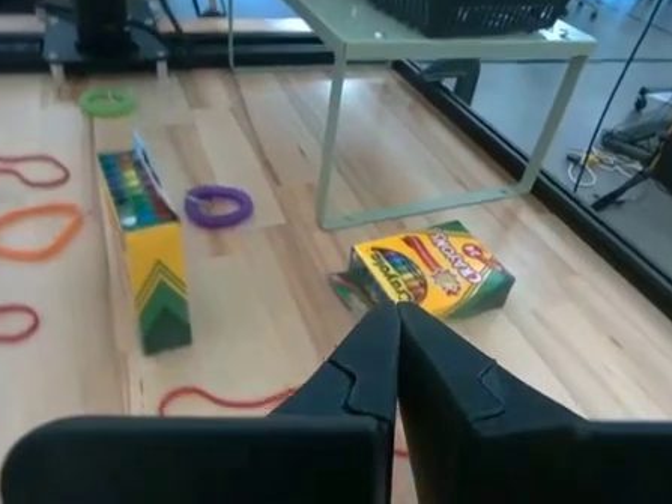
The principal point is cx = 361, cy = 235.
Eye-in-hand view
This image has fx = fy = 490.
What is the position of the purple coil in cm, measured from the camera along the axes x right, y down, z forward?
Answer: (-12.5, -3.6, 40.2)
